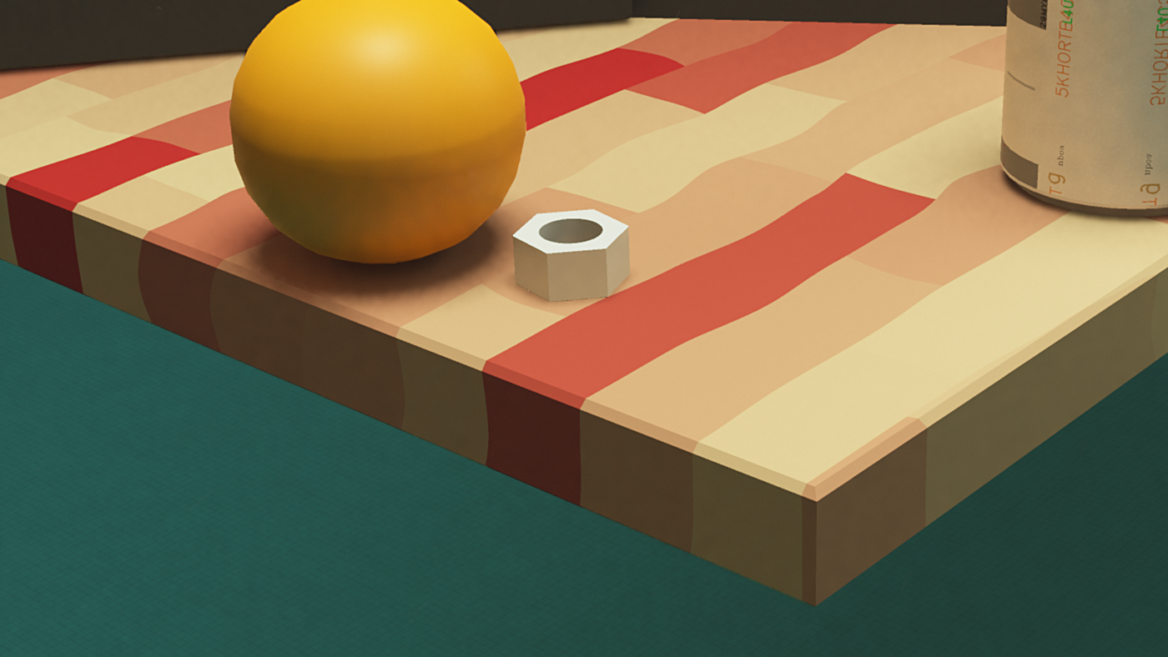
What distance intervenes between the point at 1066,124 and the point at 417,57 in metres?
0.17

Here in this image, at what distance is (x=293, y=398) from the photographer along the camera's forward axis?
2202mm

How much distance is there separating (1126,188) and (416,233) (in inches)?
7.38

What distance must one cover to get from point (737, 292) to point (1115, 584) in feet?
4.52

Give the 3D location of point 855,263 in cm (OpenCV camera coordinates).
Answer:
(7.0, -1.7, 55.1)

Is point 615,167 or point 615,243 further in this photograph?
point 615,167

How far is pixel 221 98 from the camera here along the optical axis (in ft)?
2.25

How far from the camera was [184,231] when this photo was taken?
587 mm

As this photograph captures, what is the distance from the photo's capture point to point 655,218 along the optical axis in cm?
58.3

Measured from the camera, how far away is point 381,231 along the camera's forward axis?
20.96 inches

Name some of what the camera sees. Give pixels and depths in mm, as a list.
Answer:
- nut (571, 255): 531 mm

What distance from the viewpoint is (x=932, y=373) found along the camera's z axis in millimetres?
493

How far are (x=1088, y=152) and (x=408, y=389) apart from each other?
0.19 metres

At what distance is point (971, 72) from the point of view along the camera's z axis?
679mm

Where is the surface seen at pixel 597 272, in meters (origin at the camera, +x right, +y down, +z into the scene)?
(0.003, -0.014, 0.534)

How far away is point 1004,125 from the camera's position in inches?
23.16

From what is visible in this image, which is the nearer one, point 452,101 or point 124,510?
point 452,101
